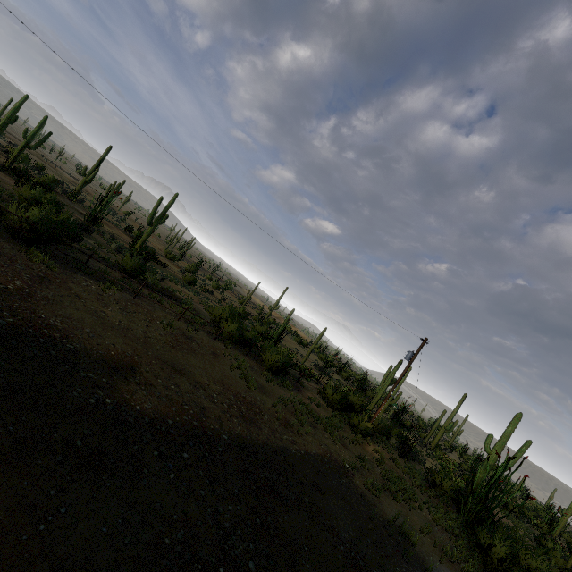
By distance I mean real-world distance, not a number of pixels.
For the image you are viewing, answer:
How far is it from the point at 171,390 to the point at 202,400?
1.23m

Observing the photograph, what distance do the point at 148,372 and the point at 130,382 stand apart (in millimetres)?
1126

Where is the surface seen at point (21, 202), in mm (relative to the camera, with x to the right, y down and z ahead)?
(-16420, -5195, 17781)

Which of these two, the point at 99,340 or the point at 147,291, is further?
the point at 147,291

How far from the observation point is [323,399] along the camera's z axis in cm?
2084

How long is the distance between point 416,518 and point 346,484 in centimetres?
466

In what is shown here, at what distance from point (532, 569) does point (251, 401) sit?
54.0 ft

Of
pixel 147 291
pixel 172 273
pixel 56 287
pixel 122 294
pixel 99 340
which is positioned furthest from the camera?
pixel 172 273

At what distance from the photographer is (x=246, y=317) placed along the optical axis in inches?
1465

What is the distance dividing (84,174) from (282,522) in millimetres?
54118

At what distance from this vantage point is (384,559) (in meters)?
8.02

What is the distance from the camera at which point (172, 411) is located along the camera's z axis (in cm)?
745

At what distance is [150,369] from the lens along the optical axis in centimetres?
873

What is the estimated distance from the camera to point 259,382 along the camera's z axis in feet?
50.7

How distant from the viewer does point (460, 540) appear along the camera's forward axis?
14.1 m

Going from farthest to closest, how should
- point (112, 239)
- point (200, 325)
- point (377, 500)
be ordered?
1. point (112, 239)
2. point (200, 325)
3. point (377, 500)

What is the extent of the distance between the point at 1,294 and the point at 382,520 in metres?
13.7

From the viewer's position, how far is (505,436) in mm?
19094

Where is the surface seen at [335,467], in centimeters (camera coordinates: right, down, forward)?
(206, 756, 1188)

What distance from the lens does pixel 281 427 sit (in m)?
12.0

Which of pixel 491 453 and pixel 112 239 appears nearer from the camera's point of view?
pixel 491 453

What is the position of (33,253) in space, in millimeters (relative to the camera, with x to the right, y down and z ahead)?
(-9490, -1226, 10750)

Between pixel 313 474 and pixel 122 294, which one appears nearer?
pixel 313 474
